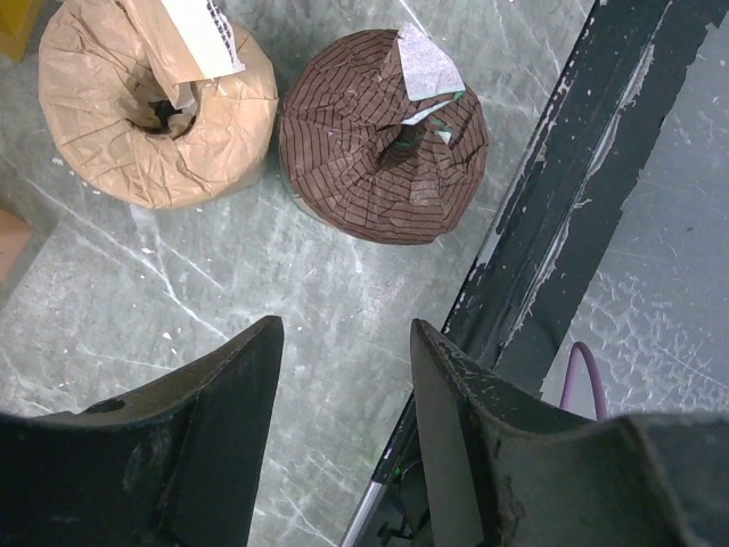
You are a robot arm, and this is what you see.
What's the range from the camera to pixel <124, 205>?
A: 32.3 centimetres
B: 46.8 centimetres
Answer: A
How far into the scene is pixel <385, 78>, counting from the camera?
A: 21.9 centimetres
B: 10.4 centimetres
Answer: A
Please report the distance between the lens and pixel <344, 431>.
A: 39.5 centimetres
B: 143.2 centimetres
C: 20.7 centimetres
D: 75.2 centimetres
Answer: A
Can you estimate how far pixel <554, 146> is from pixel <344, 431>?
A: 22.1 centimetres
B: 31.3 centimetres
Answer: B
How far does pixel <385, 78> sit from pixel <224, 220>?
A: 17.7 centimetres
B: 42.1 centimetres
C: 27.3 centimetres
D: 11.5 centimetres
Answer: A
